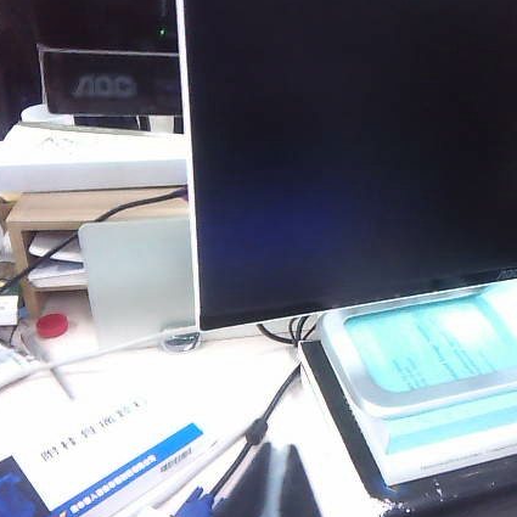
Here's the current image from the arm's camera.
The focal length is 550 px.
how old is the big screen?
I can't tell its age from a photo.
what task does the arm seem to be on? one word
Unclear
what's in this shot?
A cluttered white desk with a dark screen, cables, a box with Chinese text, a red round cap and a clear-windowed case sitting on a pile of items.
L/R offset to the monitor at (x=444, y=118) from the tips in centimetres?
8.2 to the right
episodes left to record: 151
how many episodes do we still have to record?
151 episodes
